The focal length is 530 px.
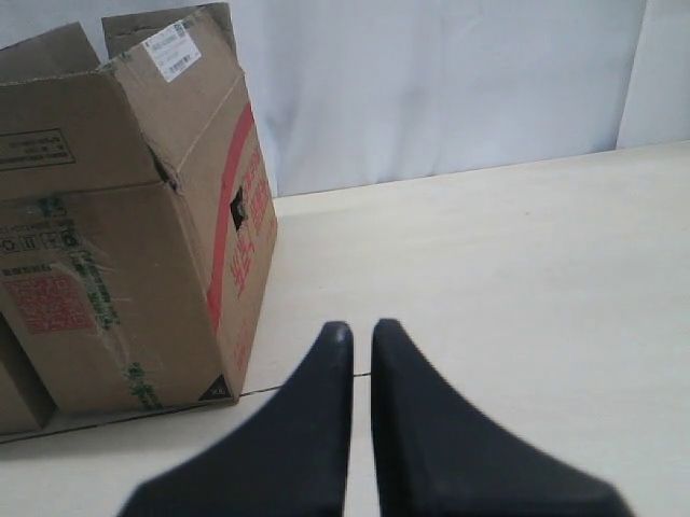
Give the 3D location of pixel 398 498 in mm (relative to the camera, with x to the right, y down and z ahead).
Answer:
(7, 35, 73)

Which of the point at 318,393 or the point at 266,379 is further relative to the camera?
the point at 266,379

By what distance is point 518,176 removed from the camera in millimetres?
683

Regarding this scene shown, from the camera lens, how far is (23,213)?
0.31 m

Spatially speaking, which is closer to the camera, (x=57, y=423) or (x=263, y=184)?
(x=57, y=423)

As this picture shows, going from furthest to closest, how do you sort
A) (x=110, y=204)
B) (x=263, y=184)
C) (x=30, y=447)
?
(x=263, y=184)
(x=30, y=447)
(x=110, y=204)

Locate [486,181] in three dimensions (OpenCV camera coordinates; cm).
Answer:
(18.2, -7.1, 67.8)

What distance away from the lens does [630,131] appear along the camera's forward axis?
700mm

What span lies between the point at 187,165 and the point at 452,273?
279mm

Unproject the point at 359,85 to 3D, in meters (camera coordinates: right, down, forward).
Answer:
(0.019, -0.183, 0.640)

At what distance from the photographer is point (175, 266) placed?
0.33m

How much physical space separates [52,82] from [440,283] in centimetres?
35.2

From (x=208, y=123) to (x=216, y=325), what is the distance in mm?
148

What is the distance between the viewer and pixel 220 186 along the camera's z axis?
0.40 m

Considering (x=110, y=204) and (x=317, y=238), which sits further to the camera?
(x=317, y=238)

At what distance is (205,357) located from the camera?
0.37m

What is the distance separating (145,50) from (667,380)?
0.41 meters

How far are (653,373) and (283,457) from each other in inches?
15.37

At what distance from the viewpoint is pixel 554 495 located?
5.3 cm

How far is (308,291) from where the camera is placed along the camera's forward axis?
1.678 ft

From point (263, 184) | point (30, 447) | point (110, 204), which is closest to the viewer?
point (110, 204)

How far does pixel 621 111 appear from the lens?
68.4 cm

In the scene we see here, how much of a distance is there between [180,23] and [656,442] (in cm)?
43.6
